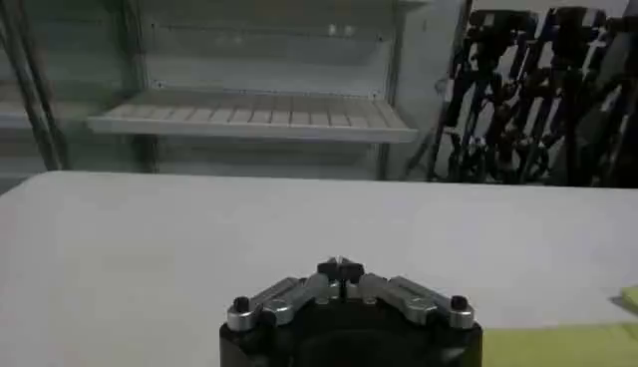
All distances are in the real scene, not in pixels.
Determine the distance from the point at [89, 219] to the point at [459, 131].

Roughly 106.6 cm.

So how far is the point at [480, 109] from the point at [273, 165]?

Roughly 76.1 cm.

Which has more distance from the camera: the point at [258, 60] or the point at [480, 109]?

The point at [258, 60].

